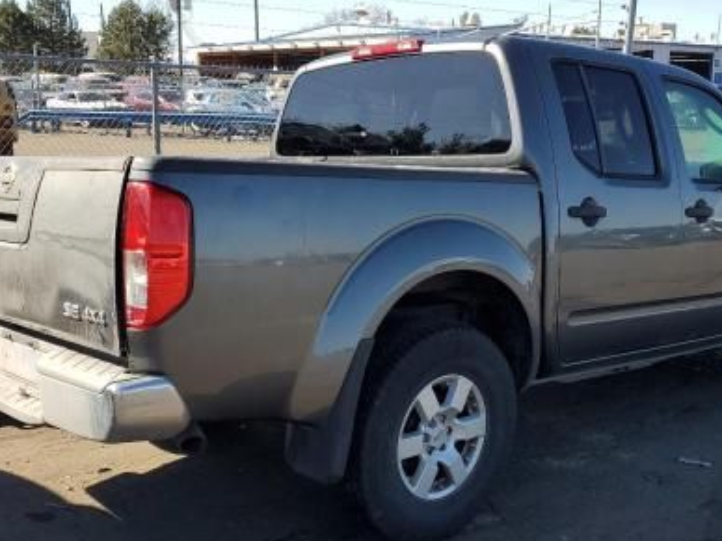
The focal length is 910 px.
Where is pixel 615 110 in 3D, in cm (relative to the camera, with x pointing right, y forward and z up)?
(127, 457, 80)

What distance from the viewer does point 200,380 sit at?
3.06 m

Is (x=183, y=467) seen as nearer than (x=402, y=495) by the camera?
No

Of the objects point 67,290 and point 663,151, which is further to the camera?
point 663,151

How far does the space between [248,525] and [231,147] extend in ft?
41.8

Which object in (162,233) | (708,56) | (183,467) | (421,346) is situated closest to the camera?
(162,233)

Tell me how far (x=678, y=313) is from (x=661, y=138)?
93cm

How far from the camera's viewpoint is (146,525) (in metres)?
3.88

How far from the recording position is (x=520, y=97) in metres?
4.13

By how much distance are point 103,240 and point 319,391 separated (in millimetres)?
912

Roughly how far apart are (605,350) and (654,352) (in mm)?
453

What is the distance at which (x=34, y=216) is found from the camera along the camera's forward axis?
3378 millimetres

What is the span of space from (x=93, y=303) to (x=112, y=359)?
0.65 ft

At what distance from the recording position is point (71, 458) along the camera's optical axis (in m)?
4.59

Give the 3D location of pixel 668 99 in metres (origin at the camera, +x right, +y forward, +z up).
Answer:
(1.64, 4.87, 0.91)

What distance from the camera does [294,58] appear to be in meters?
55.3

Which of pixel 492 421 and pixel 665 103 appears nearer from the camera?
pixel 492 421

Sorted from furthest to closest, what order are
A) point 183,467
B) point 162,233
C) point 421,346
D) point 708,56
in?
point 708,56 > point 183,467 > point 421,346 > point 162,233

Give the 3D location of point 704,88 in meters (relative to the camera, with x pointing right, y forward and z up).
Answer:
(1.93, 5.15, 1.02)

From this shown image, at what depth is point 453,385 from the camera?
12.3ft

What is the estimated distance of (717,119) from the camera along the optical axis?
5.22 metres

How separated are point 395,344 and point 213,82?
1630 centimetres

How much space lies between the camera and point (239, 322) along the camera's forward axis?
10.1ft
